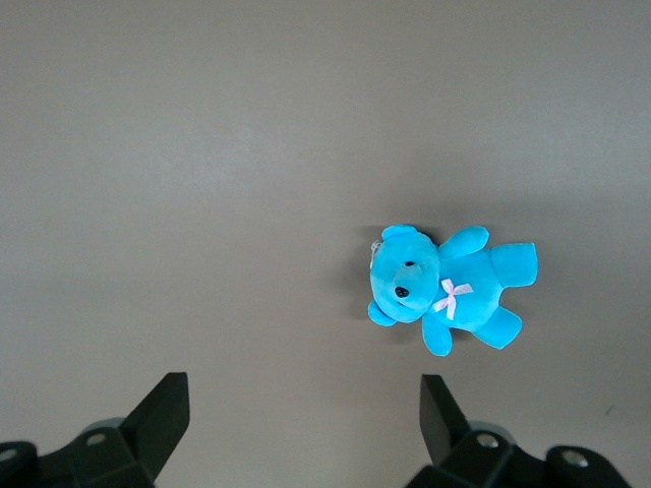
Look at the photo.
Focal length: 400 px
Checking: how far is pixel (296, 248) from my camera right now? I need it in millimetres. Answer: 552 mm
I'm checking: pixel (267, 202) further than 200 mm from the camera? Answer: Yes
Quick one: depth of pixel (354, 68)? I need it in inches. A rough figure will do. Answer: 20 in
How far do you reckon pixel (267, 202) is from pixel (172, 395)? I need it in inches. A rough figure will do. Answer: 17 in
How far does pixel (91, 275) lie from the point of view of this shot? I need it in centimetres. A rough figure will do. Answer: 58 cm
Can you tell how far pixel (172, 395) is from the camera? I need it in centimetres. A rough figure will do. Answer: 13 cm
